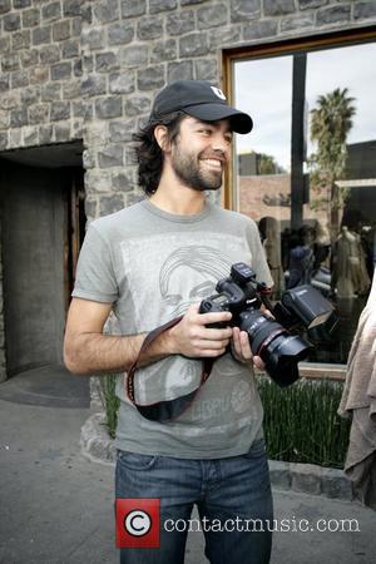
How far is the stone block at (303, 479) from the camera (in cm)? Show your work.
Endpoints: (290, 479), (321, 479)
Physical size ≈ 19.9 cm
Size in the image = 321 - 290 = 31 px
Focal length ≈ 540 px
Depth = focal length · physical size / size in the image = 540 · 19.9 / 31 = 346.6 cm
